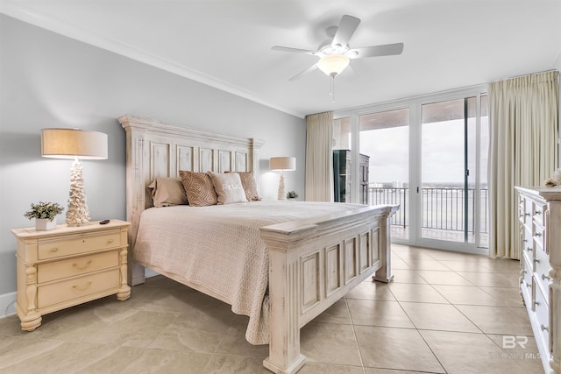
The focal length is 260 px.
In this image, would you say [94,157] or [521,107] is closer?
[94,157]

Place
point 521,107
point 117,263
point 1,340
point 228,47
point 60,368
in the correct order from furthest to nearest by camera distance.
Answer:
1. point 521,107
2. point 228,47
3. point 117,263
4. point 1,340
5. point 60,368

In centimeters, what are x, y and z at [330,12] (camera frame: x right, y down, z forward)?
(42, -145, 215)

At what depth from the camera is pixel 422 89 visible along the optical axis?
4.01 meters

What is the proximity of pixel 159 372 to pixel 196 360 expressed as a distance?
0.67 feet

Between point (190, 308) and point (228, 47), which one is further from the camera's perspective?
point (228, 47)

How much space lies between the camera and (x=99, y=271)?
86.5 inches

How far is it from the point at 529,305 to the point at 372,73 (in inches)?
112

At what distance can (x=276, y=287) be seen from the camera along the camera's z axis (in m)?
1.41

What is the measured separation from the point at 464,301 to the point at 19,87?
424cm

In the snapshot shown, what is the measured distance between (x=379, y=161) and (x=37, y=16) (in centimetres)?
483

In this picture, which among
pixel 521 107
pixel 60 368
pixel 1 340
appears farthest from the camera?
pixel 521 107

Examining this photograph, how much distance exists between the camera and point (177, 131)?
3145 millimetres

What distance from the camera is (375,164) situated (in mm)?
4898

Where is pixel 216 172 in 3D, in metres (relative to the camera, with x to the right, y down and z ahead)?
(-0.85, -0.19, 3.41)

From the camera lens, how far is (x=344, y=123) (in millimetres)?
5230

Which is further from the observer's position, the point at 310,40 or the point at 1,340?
the point at 310,40

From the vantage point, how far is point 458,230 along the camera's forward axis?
441cm

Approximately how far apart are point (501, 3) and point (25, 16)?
3.90 meters

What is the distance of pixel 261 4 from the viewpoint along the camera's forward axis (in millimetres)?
2088

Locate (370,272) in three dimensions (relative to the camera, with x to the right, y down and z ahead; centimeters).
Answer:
(85, 81, 244)

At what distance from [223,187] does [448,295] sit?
2547 millimetres

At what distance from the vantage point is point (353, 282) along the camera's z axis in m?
2.13
